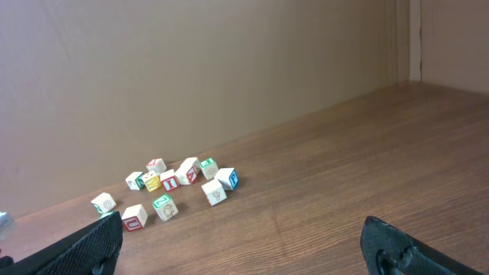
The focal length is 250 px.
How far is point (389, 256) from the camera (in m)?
0.078
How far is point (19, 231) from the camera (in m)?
0.558
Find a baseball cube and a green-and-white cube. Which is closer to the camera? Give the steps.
Baseball cube: pixel (163, 205), depth ≈ 42.8 cm
Green-and-white cube: pixel (208, 164), depth ≈ 50.3 cm
Depths: 42.8 < 50.3
Answer: baseball cube
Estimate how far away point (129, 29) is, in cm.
51.8
